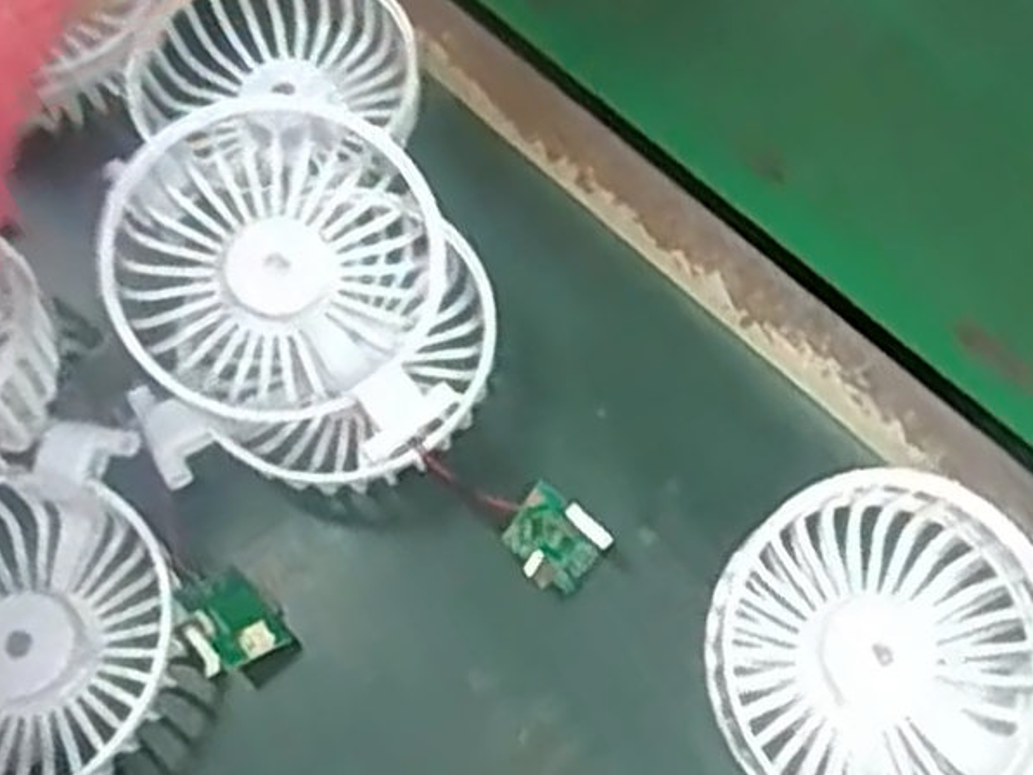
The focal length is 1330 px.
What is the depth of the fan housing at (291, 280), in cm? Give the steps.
Edges: (96, 260), (445, 260)
Physical size: about 9.9 cm
Size in the image = 445 - 96 = 349 px
Depth = focal length * physical size / size in the image = 1330 * 9.9 / 349 = 37.7 cm
